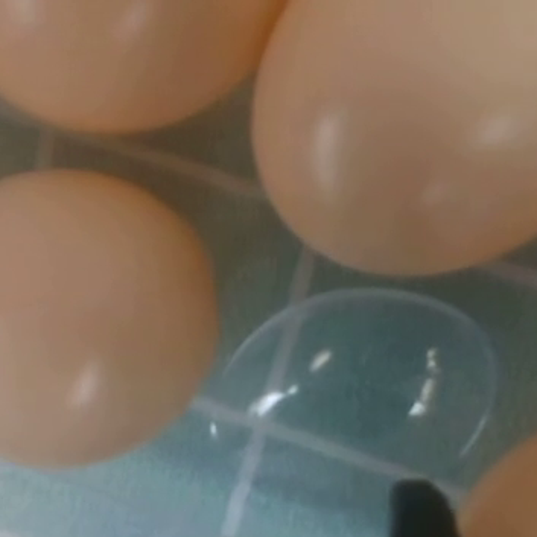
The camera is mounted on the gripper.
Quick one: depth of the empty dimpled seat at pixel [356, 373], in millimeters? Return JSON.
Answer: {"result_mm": 154}
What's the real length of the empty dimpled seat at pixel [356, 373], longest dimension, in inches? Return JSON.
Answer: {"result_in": 1.7}
